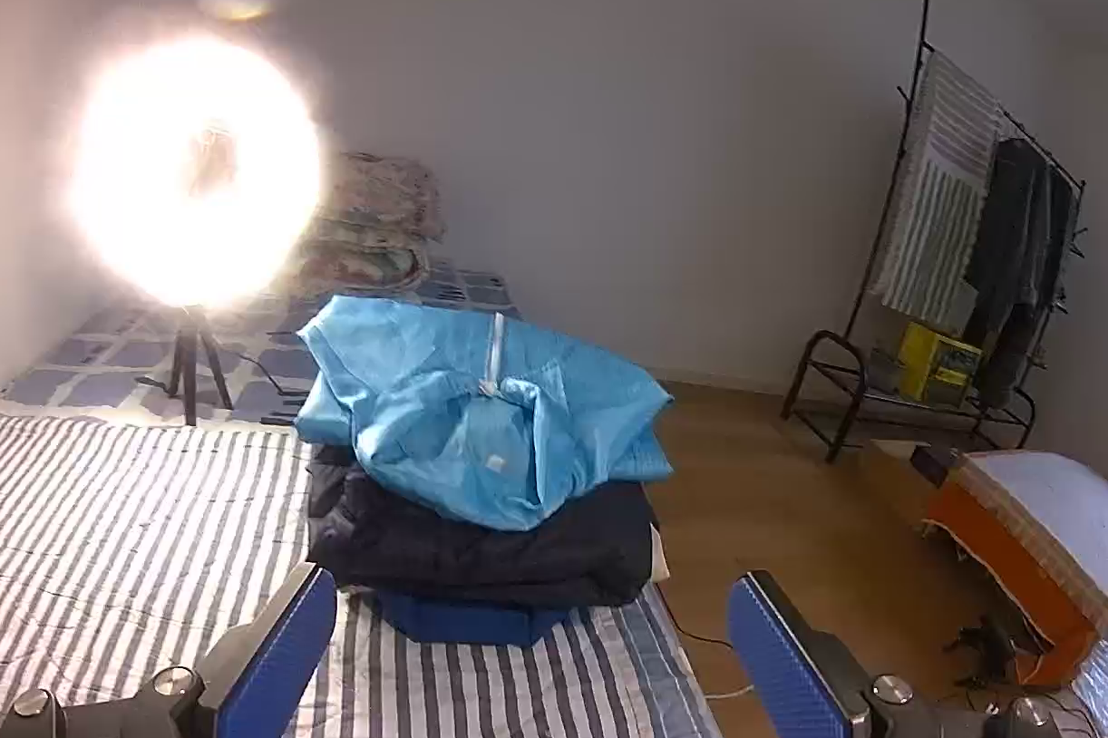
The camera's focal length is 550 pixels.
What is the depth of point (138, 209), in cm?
55.2
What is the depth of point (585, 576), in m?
0.422
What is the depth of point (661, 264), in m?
1.788
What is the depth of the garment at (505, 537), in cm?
44.8
